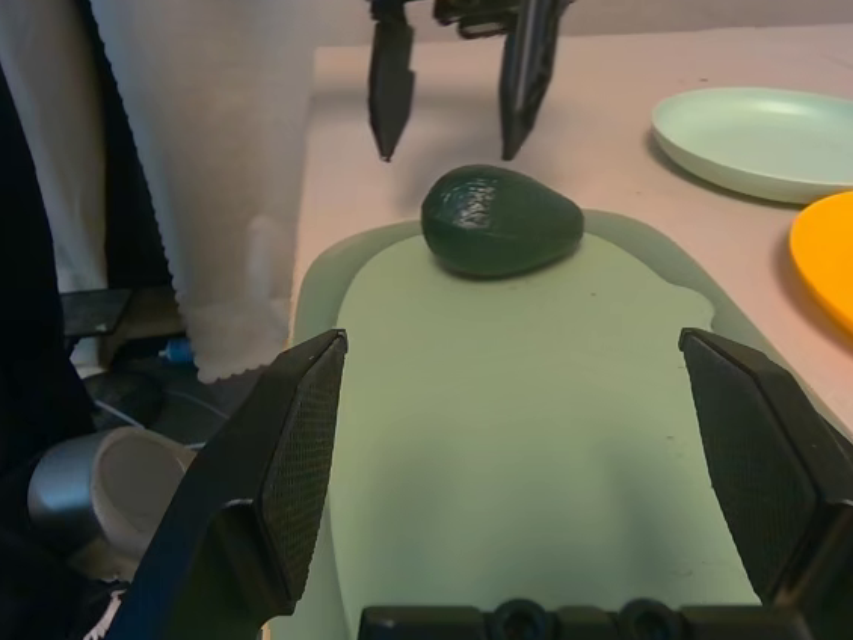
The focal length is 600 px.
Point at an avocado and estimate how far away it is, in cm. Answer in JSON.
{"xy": [494, 224], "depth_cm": 29.4}
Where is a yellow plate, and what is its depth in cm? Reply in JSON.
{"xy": [846, 258], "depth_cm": 31.1}
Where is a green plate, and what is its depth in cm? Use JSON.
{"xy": [799, 148], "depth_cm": 43.0}
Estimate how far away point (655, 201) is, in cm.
38.2
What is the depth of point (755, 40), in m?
0.666
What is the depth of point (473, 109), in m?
0.506
